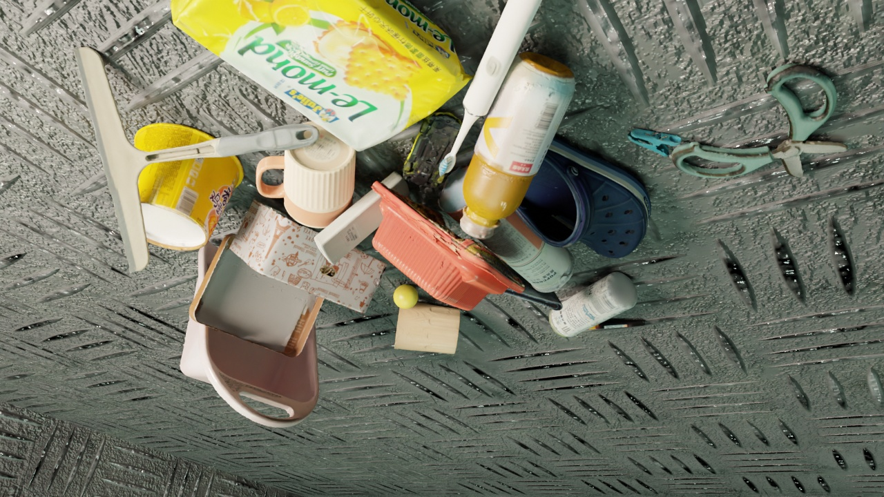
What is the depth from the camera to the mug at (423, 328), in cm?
110.3
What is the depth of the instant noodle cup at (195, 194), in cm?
79.0
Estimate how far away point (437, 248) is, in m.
0.71
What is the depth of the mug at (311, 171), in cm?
74.3
